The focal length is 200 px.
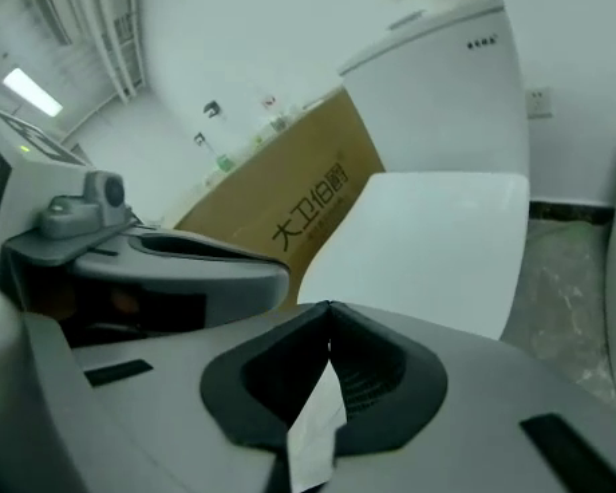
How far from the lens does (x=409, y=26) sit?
0.585 ft

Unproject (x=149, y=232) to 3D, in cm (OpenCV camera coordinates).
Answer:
(-9.7, -0.5, 11.0)

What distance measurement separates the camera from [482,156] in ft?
0.90

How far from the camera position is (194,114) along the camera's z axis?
6.150ft

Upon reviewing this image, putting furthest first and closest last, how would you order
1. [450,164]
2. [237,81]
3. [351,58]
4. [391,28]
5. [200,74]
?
1. [200,74]
2. [237,81]
3. [450,164]
4. [351,58]
5. [391,28]

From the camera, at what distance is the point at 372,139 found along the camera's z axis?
444 millimetres

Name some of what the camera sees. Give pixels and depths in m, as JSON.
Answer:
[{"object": "lid", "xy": [433, 243], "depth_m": 0.294}]

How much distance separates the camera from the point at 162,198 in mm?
2972

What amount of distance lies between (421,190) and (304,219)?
0.35m

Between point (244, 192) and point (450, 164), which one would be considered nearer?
point (450, 164)

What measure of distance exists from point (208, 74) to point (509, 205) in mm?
1827

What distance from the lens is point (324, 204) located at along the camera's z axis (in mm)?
644

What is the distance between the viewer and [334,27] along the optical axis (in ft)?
1.40

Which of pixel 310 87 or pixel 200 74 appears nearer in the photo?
pixel 310 87

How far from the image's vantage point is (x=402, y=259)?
12.61 inches

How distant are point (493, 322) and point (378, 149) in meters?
0.45

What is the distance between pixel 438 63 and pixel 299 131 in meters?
0.41

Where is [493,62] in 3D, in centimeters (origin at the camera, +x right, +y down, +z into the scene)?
(27.0, -25.8, 14.3)
